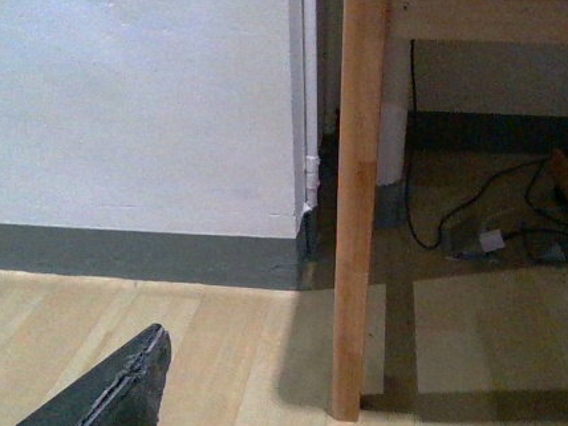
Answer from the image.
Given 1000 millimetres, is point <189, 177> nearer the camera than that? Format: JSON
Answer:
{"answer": true}
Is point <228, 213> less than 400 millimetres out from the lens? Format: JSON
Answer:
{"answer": false}
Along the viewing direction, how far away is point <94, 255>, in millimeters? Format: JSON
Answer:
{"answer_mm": 950}
